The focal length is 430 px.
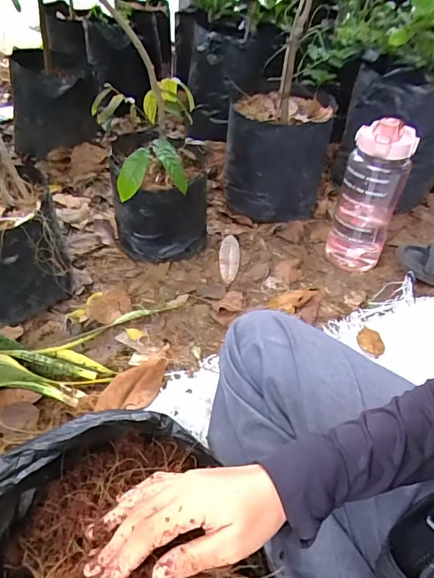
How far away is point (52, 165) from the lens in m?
1.169

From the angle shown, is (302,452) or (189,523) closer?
(189,523)

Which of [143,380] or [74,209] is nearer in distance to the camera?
[143,380]

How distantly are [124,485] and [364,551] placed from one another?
0.828 ft

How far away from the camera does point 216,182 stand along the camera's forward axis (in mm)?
1119

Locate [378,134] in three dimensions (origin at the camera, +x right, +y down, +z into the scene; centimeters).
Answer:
(27.7, -26.5, 75.0)

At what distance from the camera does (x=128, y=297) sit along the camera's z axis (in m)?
0.809

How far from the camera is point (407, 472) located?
359 millimetres

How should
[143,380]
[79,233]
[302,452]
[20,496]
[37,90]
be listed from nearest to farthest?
1. [302,452]
2. [20,496]
3. [143,380]
4. [79,233]
5. [37,90]

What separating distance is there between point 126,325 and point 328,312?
36.8 cm

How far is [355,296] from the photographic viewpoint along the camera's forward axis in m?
0.850

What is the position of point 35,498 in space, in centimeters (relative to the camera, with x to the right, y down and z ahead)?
(-20.7, 23.9, 49.2)

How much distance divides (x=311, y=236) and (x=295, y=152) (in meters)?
0.203

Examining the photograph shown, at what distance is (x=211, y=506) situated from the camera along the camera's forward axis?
1.007 ft

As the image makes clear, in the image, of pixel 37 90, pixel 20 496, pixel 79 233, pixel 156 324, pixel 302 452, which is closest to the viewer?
pixel 302 452

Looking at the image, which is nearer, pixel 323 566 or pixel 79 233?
pixel 323 566

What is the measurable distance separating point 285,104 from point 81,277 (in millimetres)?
565

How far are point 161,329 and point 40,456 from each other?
33.6 centimetres

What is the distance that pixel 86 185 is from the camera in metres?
1.090

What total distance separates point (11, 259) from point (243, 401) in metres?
0.407

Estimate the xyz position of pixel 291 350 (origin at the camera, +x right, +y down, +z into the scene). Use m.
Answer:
(0.090, 0.074, 0.522)

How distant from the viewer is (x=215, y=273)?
878mm

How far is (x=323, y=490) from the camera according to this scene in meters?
0.336
